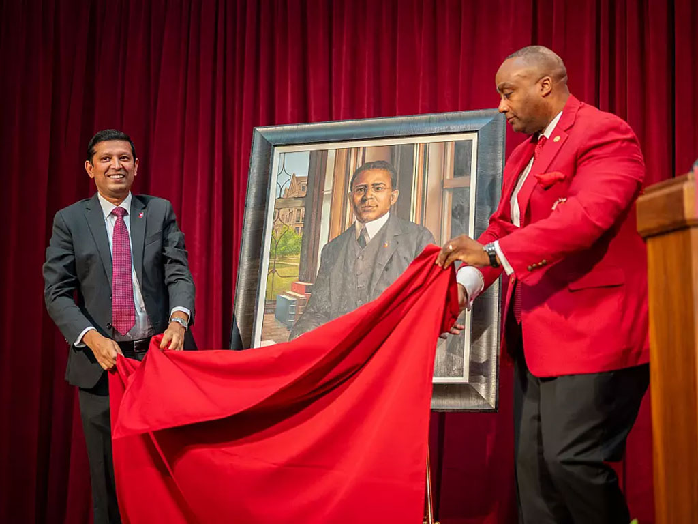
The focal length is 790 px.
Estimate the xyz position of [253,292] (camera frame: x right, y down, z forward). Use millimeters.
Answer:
(-389, 123, 3197)

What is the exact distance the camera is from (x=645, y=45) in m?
3.43

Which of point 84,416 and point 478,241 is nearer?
point 478,241

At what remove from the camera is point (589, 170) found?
221 cm

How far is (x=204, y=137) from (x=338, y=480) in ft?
7.74

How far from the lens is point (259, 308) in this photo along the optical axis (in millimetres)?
3178

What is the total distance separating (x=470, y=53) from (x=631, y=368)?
6.53ft

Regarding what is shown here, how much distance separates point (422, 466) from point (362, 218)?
4.04 ft

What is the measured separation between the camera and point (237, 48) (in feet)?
13.5

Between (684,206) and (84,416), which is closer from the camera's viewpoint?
(684,206)

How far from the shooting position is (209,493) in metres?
2.46

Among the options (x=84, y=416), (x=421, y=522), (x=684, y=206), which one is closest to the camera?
(x=684, y=206)

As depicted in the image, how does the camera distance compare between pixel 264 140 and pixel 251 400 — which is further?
pixel 264 140

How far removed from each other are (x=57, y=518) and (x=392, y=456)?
2.66 metres

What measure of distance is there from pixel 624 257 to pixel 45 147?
3252 millimetres

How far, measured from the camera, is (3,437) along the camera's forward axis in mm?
4141

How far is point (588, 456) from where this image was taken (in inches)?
84.0

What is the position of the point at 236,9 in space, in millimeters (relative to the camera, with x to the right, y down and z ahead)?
(-599, -1340, 4180)

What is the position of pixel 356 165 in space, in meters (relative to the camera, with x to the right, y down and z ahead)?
(0.03, -0.40, 3.24)

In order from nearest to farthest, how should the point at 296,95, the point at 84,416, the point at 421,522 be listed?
the point at 421,522 < the point at 84,416 < the point at 296,95

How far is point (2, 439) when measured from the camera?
4.14 m

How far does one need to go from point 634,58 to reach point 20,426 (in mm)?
3528

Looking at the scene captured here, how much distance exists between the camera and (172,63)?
4246mm
